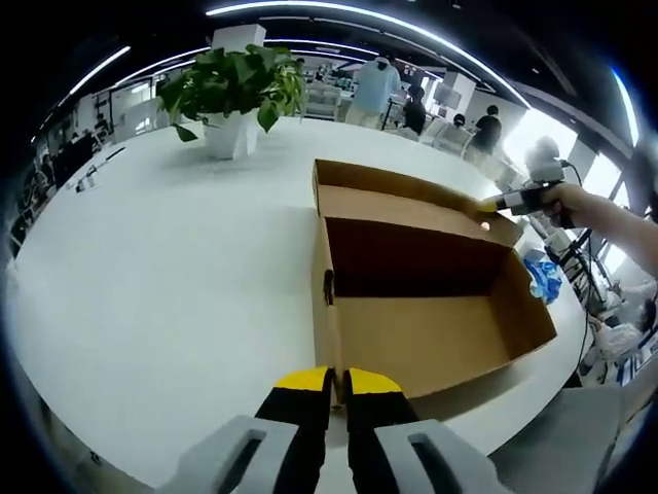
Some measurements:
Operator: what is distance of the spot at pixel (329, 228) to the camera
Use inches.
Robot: 7.5 inches
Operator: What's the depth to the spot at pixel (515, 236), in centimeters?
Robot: 25.6 centimeters
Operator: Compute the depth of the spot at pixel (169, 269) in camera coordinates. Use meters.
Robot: 0.216 meters
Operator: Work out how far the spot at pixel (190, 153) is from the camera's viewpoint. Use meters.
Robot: 0.435 meters
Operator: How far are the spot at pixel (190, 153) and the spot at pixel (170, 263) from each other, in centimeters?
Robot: 42.5 centimeters
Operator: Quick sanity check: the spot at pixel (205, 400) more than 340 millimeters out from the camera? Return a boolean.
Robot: false
